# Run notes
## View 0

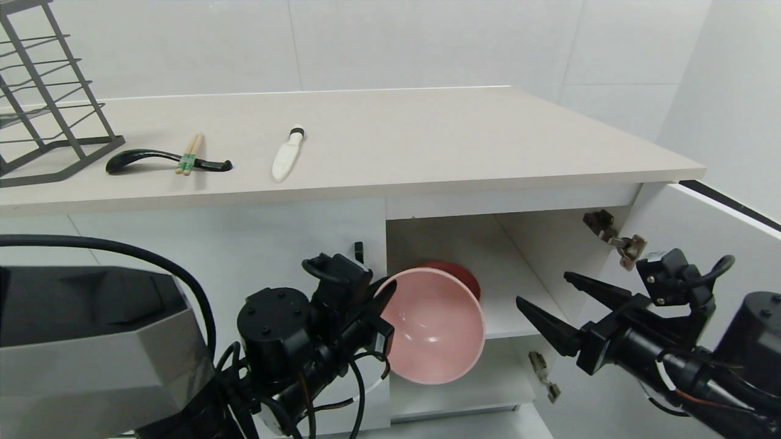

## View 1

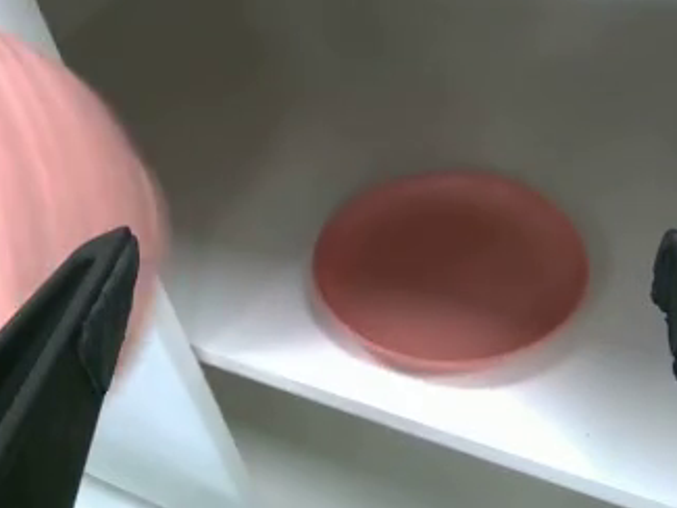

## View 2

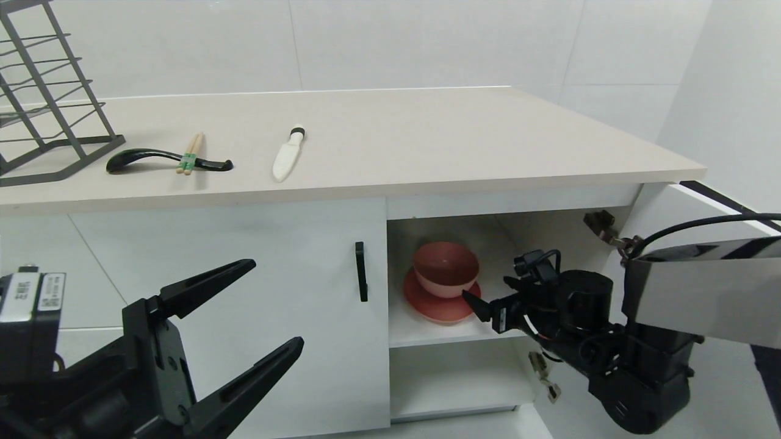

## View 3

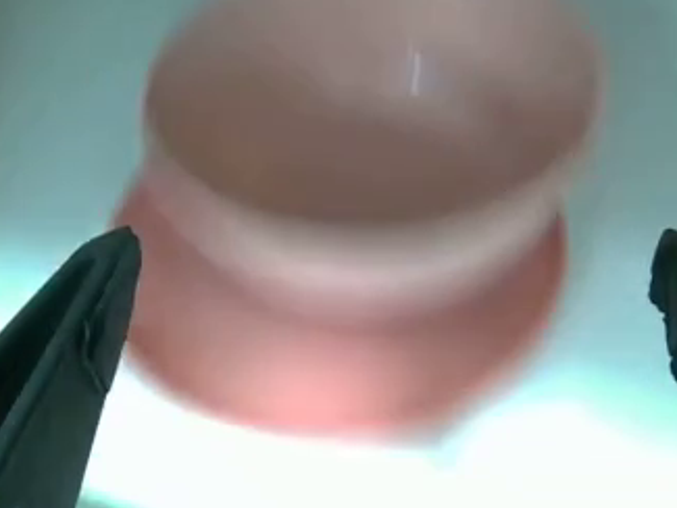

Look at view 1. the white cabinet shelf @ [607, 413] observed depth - 33.8 centimeters
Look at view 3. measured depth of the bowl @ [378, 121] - 25.6 centimeters
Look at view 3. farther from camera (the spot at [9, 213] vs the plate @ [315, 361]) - the spot at [9, 213]
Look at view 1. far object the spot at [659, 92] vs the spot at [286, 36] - the spot at [286, 36]
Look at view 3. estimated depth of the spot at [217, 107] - 23.9 centimeters
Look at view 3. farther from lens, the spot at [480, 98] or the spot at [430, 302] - the spot at [480, 98]
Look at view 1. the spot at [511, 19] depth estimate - 58.9 centimeters
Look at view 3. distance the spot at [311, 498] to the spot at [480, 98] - 15.0 centimeters
